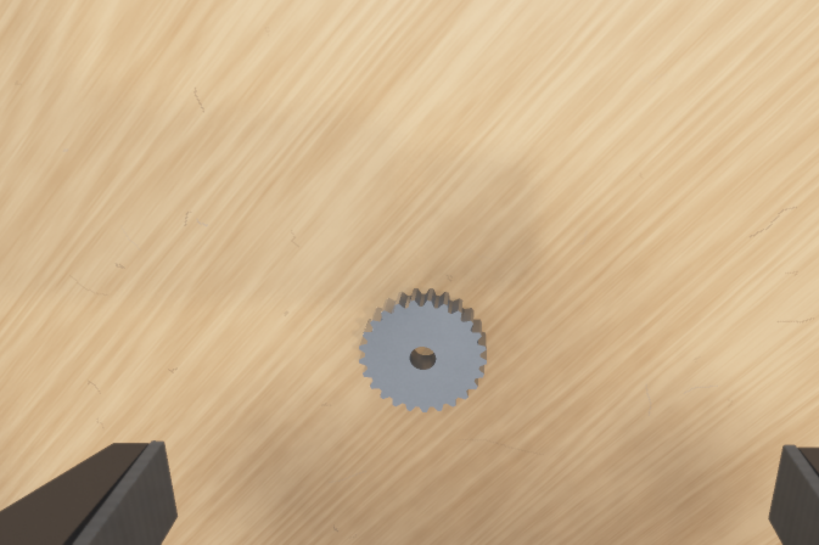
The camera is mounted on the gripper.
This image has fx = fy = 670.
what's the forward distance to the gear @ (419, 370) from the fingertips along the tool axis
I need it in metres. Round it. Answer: 0.09 m
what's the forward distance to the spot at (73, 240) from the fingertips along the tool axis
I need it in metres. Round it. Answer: 0.10 m
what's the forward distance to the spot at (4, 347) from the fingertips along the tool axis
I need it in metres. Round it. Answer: 0.10 m
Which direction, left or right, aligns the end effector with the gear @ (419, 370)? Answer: Left
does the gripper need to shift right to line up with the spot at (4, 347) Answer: No
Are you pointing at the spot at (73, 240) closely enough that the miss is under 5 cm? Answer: No
